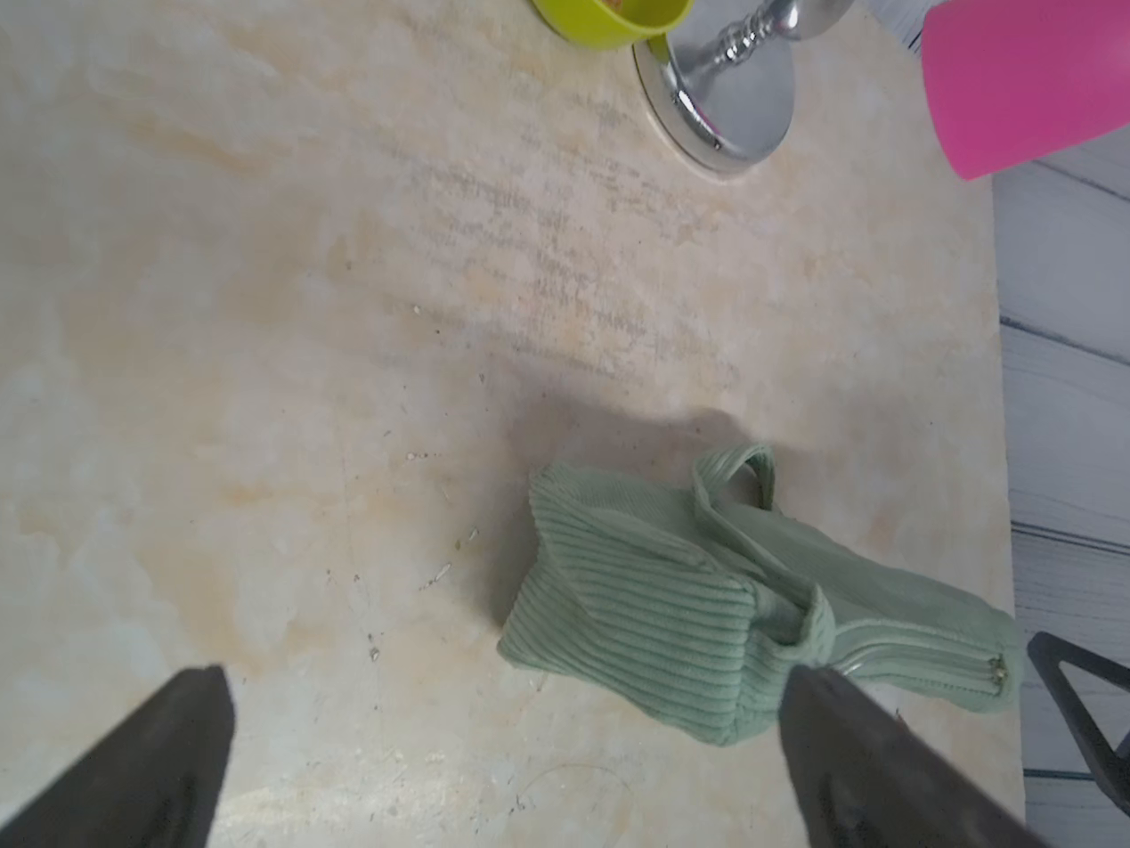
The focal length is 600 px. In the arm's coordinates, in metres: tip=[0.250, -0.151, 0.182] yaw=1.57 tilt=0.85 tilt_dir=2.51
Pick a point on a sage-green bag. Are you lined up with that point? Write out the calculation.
Sage-green bag: at (685, 593)
Going straight down, the gripper lands at: (249, 551)
Gap right in the image: about 0.121 m
Gap up in the image: about -0.011 m
Image right, in the arm's axes = (cos(yaw), sin(yaw)) = (cos(1.57), sin(1.57)) = (0.001, 1.000)
Image up, in the arm's axes = (-sin(yaw), cos(yaw)) = (-1.000, 0.001)
Move = gap right * image right + gap up * image up = 0.121 * (0.001, 1.000) + (-0.011) * (-1.000, 0.001) = (0.011, 0.121) m
Goal = tip + move = (0.250, -0.151) + (0.011, 0.121) = (0.261, -0.030) m
Length of the move = sqrt(0.011^2 + 0.121^2) = 0.121 m
Lined up (within 0.02 m)? 0.121 >= 0.02, so no
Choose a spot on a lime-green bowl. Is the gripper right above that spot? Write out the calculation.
Lime-green bowl: at (655, 4)
Going straight down, the gripper lands at: (249, 551)
Gap right in the image: about 0.203 m
Gap up in the image: about 0.279 m
Image right, in the arm's axes = (cos(yaw), sin(yaw)) = (cos(1.57), sin(1.57)) = (0.001, 1.000)
Image up, in the arm's axes = (-sin(yaw), cos(yaw)) = (-1.000, 0.001)
Move = gap right * image right + gap up * image up = 0.203 * (0.001, 1.000) + 0.279 * (-1.000, 0.001) = (-0.279, 0.203) m
Goal = tip + move = (0.250, -0.151) + (-0.279, 0.203) = (-0.029, 0.052) m
Length of the move = sqrt((-0.279)^2 + 0.203^2) = 0.345 m
Lined up (within 0.02 m)? 0.345 >= 0.02, so no
